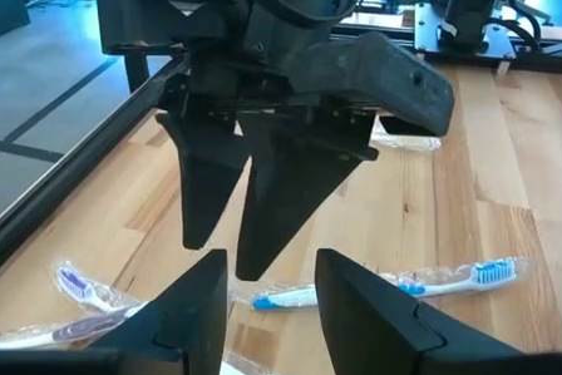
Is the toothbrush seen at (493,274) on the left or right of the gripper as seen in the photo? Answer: Right
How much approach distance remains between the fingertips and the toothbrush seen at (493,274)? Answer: Approximately 15.0 centimetres
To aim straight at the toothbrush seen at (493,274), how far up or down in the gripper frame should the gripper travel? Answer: Down by 9.7 centimetres
